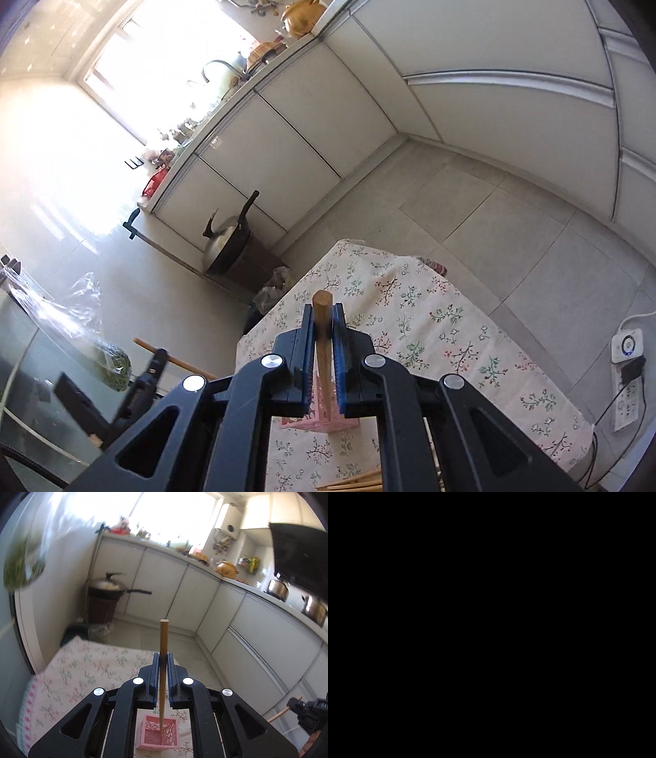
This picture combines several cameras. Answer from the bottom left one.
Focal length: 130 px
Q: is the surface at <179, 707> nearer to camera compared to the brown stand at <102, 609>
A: yes
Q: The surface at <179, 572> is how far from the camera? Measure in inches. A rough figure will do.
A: about 42 inches
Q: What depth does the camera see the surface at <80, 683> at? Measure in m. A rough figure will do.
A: about 0.29 meters
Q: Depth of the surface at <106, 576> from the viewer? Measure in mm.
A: about 808 millimeters
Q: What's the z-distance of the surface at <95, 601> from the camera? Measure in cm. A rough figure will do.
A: about 79 centimeters
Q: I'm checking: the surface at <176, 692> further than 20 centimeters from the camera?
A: no
